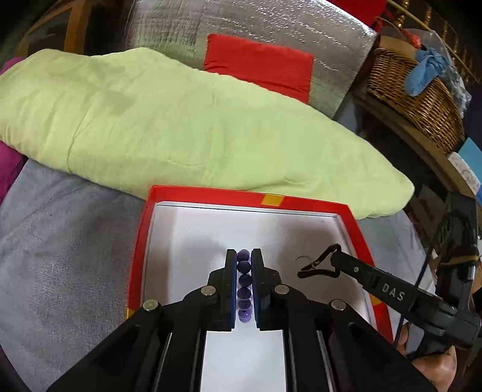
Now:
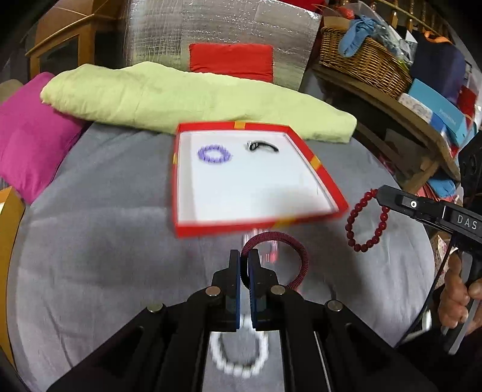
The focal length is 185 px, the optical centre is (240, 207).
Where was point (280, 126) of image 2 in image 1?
[332, 205]
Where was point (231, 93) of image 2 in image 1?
[262, 127]
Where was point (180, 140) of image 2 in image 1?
[150, 228]
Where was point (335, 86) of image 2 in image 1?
[373, 119]
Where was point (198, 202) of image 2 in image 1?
out of view
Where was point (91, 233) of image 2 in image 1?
out of view
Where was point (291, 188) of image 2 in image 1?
hidden
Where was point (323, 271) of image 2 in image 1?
out of view
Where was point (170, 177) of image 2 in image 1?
hidden
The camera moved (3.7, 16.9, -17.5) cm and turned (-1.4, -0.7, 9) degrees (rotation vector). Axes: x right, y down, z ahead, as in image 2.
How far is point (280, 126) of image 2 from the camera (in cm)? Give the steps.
Same point in image 1: (332, 205)
Lens distortion: too large to triangulate
Depth ≈ 41.6 cm
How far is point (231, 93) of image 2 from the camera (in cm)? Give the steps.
Same point in image 1: (262, 127)
Lens distortion: too large to triangulate
Depth ≈ 40.0 cm
